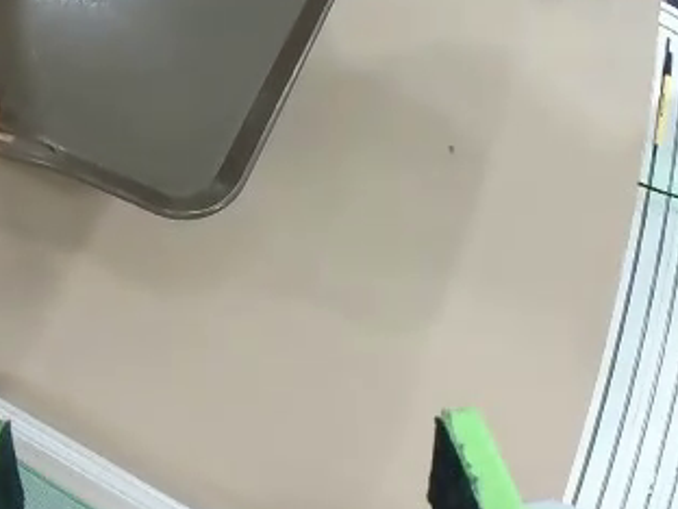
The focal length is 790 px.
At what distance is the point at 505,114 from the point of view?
2.307 feet

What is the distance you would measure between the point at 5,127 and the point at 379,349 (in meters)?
0.329

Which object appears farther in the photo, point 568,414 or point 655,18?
point 655,18

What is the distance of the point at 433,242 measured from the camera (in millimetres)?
646

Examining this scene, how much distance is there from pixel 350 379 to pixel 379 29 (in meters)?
0.318

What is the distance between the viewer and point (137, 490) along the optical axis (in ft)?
1.480

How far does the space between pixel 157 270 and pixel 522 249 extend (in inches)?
12.03

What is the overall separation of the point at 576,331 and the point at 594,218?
0.355 ft

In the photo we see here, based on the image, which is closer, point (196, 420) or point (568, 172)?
point (196, 420)

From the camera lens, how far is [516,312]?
2.113ft

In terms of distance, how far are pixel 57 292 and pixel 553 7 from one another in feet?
1.809

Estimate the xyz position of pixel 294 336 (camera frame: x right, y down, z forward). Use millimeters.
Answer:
(-33, 62, 595)

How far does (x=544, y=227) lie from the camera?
0.676m

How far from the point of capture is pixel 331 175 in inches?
25.29

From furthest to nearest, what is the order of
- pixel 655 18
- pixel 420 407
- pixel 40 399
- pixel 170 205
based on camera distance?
pixel 655 18 → pixel 420 407 → pixel 40 399 → pixel 170 205

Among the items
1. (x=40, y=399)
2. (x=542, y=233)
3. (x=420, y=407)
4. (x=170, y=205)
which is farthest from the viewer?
(x=542, y=233)

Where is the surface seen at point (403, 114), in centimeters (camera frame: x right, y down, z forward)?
(5.7, -12.1, 67.7)

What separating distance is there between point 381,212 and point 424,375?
0.137 meters

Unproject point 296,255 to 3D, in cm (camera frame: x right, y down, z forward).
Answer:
(-3.3, 0.1, 61.4)

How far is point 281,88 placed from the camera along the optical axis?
41.6 cm

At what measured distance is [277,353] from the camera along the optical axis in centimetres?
58.7

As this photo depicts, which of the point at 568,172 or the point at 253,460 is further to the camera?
the point at 568,172

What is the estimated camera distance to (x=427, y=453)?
1.937 feet
